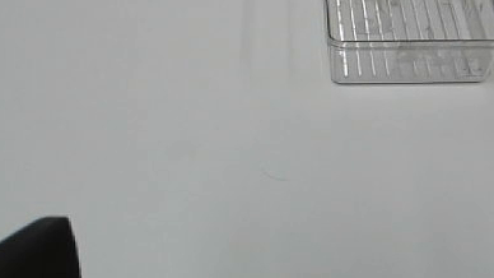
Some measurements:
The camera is 35.0 cm above the table.
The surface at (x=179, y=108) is 0.0 cm above the table.
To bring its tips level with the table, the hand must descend 23.9 cm.
